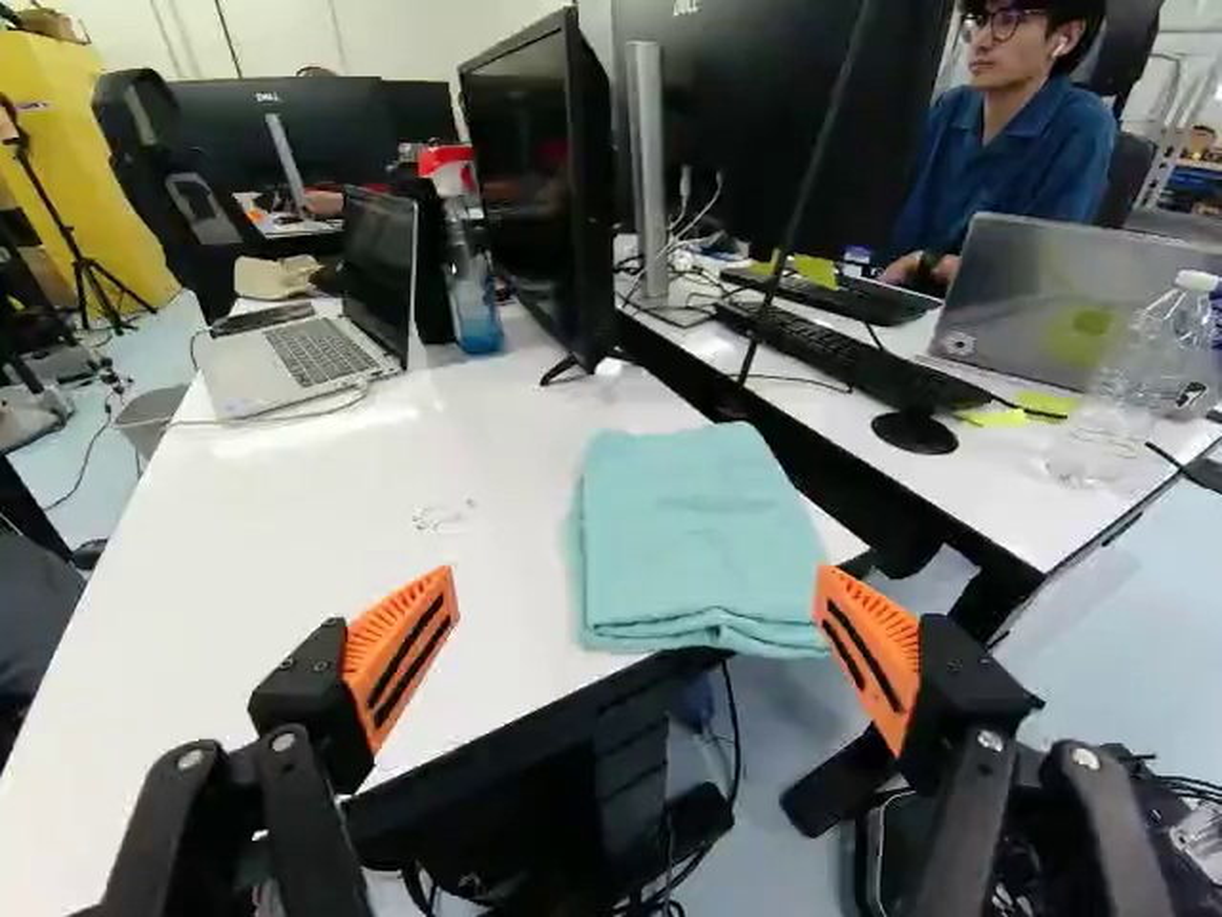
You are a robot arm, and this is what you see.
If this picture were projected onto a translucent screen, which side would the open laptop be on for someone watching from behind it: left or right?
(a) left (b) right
b
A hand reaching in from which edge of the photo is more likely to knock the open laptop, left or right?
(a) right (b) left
b
